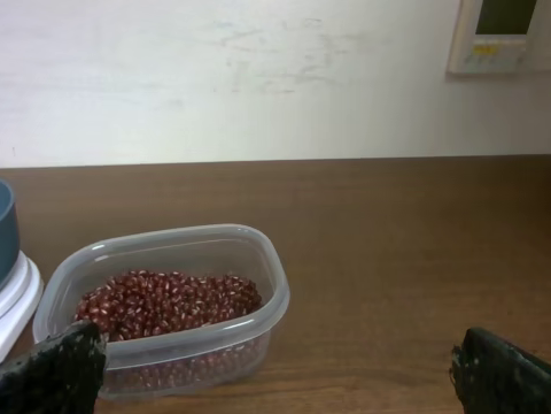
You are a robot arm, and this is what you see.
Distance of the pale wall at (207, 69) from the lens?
Approx. 551 millimeters
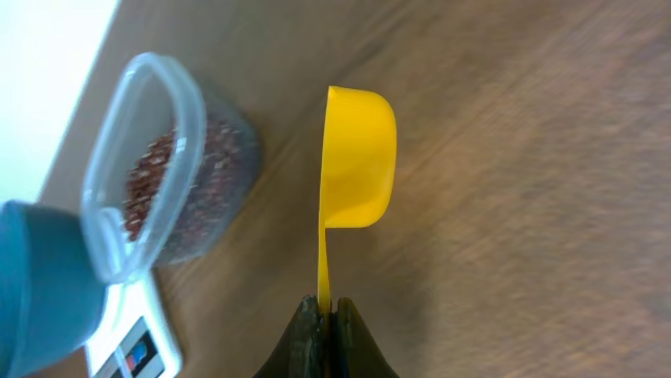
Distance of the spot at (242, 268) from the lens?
Approx. 268 millimeters
